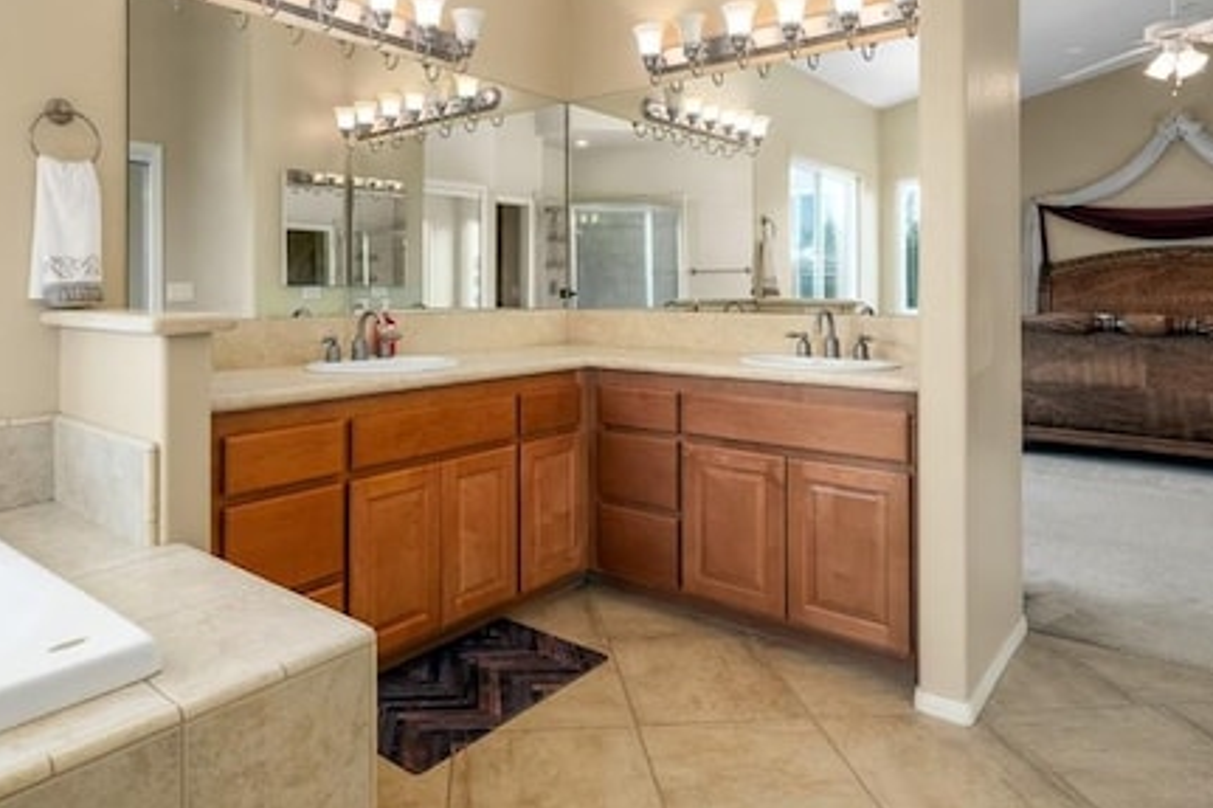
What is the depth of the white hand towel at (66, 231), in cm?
197.7
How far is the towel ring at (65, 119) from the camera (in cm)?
201.6
